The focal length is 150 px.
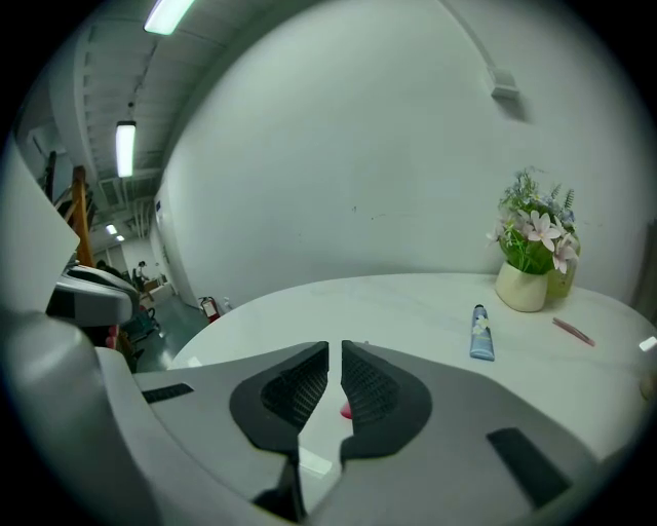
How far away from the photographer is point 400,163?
38.6 centimetres

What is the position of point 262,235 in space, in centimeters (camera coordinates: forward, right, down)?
(73.1, -35.2, -14.8)

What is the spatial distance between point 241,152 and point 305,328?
0.885 metres

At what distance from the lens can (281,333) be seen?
0.949 feet

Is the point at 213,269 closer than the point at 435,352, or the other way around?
the point at 435,352

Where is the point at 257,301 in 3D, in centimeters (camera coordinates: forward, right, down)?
(43.8, -22.9, 11.0)

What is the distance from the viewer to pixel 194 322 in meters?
1.713

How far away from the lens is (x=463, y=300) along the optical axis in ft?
0.923

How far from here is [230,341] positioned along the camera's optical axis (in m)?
0.272

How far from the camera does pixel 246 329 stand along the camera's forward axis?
0.311 metres

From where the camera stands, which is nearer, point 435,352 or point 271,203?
point 435,352

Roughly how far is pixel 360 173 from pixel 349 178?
0.041 m

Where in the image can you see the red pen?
(346, 411)

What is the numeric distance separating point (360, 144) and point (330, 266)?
0.444 m

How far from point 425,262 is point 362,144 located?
1.379 feet

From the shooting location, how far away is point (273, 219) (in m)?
0.664

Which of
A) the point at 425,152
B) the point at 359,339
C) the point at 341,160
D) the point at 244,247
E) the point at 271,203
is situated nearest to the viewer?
the point at 359,339

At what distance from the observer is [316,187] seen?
20.78 inches
